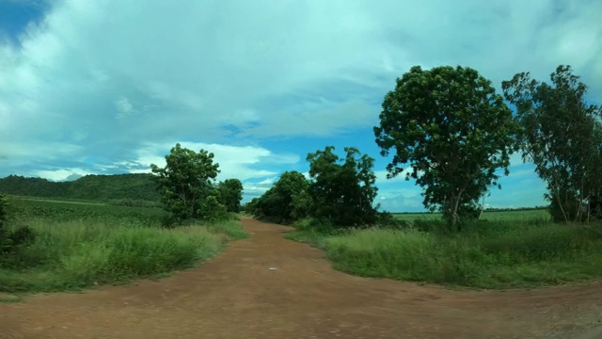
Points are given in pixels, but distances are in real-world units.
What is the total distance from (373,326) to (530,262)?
834 centimetres

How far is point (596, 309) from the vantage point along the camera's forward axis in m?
7.63

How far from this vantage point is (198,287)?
11234 mm

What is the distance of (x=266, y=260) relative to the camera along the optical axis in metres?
17.6

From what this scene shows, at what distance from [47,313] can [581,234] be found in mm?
17012

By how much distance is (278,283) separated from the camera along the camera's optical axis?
480 inches

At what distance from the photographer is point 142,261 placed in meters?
12.5

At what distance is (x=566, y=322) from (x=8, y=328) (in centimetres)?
840

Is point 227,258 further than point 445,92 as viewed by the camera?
No

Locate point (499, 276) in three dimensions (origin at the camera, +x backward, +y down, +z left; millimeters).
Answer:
(-11734, 2824, -5238)

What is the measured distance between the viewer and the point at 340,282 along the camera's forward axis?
12.7 meters

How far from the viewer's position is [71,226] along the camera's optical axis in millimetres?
15203

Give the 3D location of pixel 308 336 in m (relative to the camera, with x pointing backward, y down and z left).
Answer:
(-6.73, 2.53, -0.11)

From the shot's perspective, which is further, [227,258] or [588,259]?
[227,258]

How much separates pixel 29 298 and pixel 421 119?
19.7 metres

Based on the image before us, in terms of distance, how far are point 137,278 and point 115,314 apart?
410 centimetres

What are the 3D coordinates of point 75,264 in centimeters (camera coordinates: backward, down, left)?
(-1105, 235, 561)

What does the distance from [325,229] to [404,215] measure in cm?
3086

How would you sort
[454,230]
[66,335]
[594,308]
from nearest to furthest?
1. [66,335]
2. [594,308]
3. [454,230]

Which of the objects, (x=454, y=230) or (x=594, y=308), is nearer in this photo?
(x=594, y=308)

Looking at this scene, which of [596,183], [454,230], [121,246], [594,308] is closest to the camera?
[594,308]

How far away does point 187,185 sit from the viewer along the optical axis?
2800cm

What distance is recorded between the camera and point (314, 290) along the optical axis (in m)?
11.3
